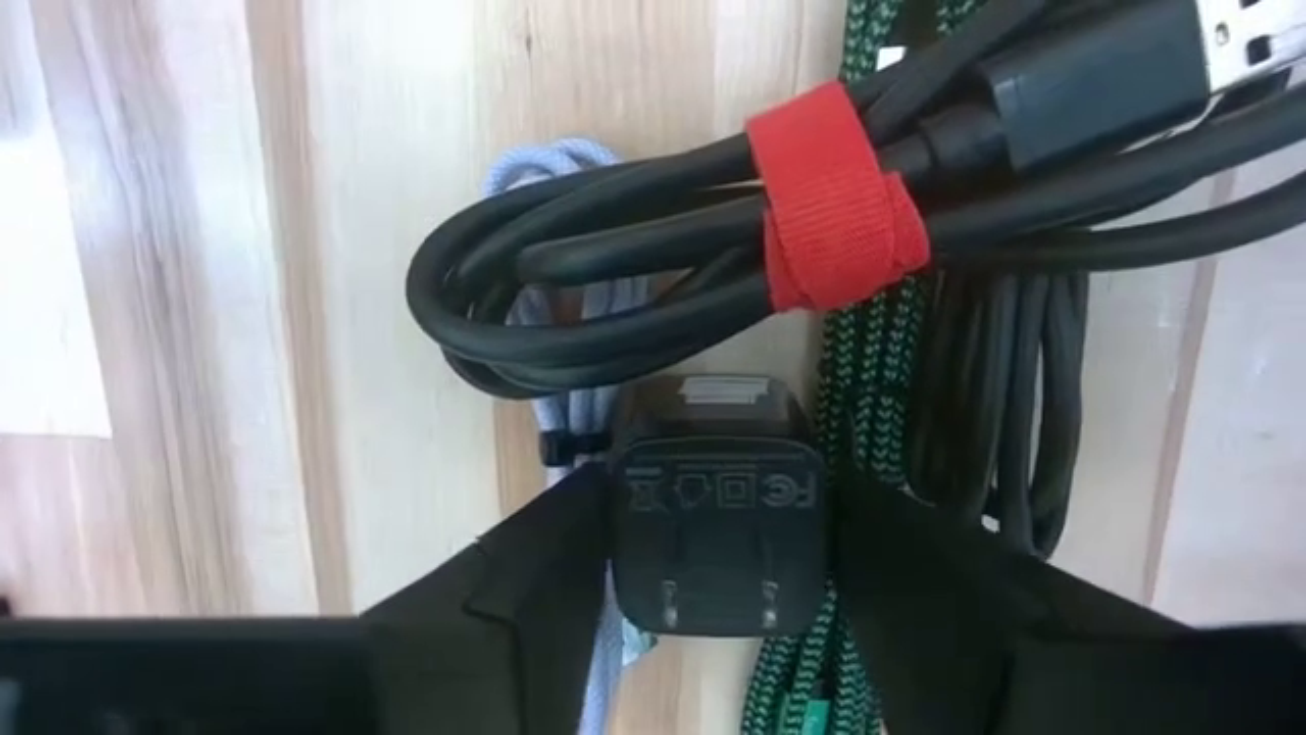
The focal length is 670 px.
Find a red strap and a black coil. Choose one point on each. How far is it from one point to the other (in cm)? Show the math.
Red strap: at (837, 174), depth ~ 7.7 cm
Black coil: at (674, 225), depth ~ 8.2 cm
Offset across the image ~ 2.0 cm
Depth offset = 8.2 - 7.7 = 0.5 cm
Straight-line distance = sqrt(offset across the image**2 + depth offset**2) = sqrt(2.0**2 + 0.5**2) = 2.1 cm
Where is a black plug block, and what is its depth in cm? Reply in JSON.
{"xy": [719, 491], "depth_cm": 9.1}
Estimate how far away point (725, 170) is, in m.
0.089
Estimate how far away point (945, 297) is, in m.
0.105
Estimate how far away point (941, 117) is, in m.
0.077
